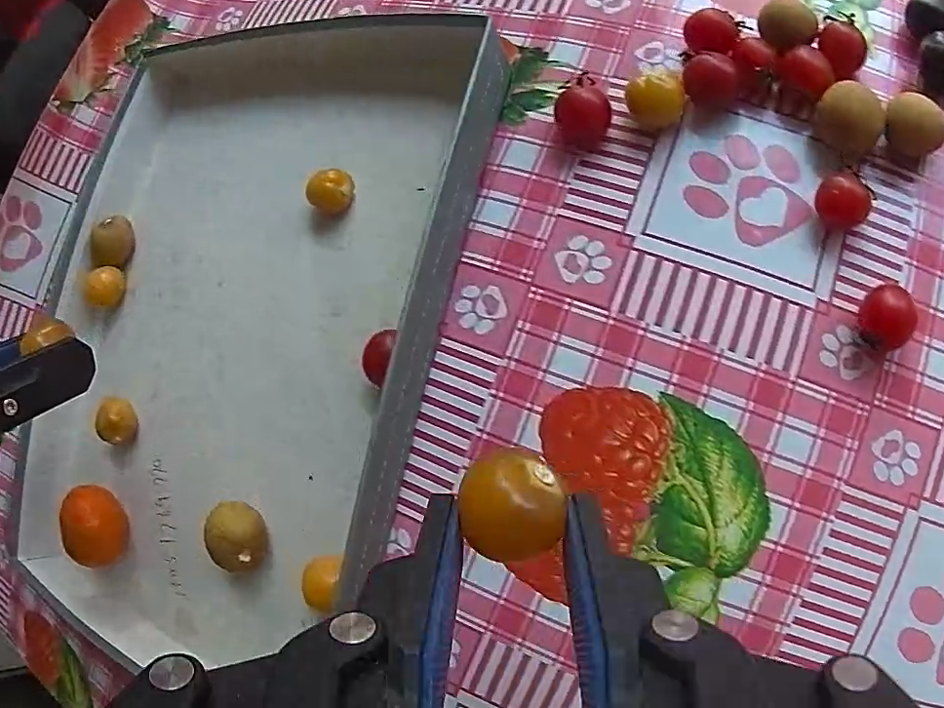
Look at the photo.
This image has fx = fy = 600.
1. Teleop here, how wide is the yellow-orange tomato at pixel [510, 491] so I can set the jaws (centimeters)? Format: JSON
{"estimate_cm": 2.0}
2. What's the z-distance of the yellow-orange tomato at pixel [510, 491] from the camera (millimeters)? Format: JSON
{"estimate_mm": 110}
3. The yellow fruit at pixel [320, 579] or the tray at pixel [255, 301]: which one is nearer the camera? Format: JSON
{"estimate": "yellow fruit"}
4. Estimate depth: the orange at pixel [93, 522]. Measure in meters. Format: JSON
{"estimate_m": 0.219}
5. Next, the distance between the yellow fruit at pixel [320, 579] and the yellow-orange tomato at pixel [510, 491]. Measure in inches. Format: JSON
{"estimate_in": 4.8}
